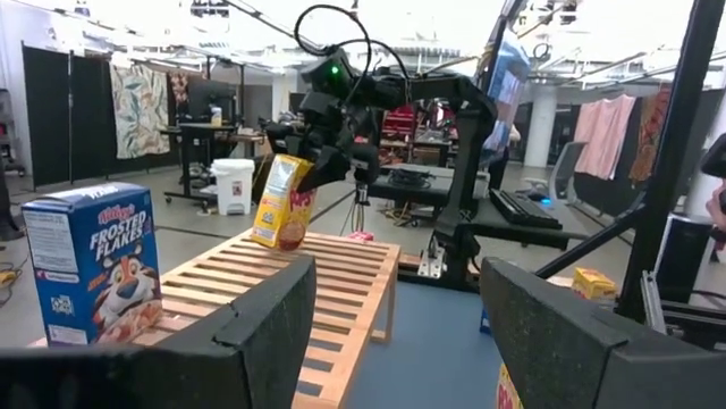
Q1. What lateral offset separates the yellow box at pixel [286, 205] from the gripper's fingertips? In inches, please. Roughly is fine. Format: JSON Use signs: + is left.
A1. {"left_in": 5}

Q2. For alignment with the small blue cardboard cereal box at pixel [89, 223], what lateral step should the arm take? In inches, please. Roughly is fine. Format: JSON Positive means left.
A2. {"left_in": 8}

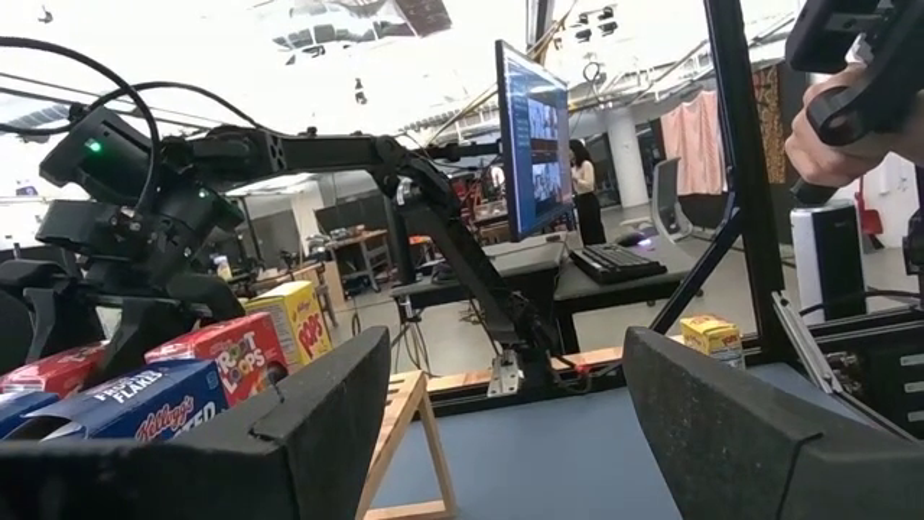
Q3. What lateral offset separates the yellow box at pixel [290, 302] from the gripper's fingertips? In inches, please. Roughly is fine. Format: JSON Count left as positive.
A3. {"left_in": 7}

Q4. For alignment with the red box at pixel [55, 374], what lateral step should the arm take? In inches, please. Roughly is fine. Format: JSON Count left as positive.
A4. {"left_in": 10}

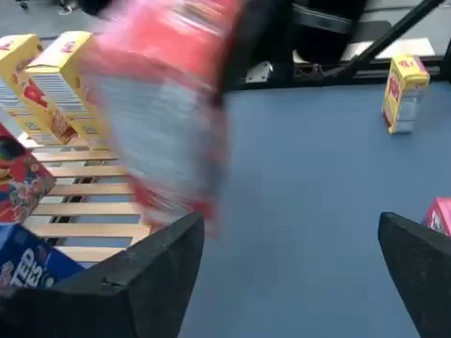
Q5. What lateral offset separates the red cereal box at pixel [8, 181] from the gripper's fingertips? In inches, please. Roughly is fine. Format: JSON Use signs: + is left.
A5. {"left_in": 11}

Q6. For alignment with the blue cereal box at pixel [8, 258], what lateral step should the arm take? In inches, please. Roughly is fine. Format: JSON Count left as positive.
A6. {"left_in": 6}

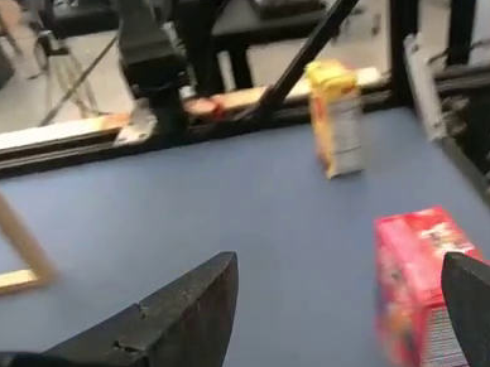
Q7. What lateral offset separates the red box at pixel [419, 236] from the gripper's fingertips? In inches, please. Roughly is fine. Format: JSON Count left as positive.
A7. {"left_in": -2}

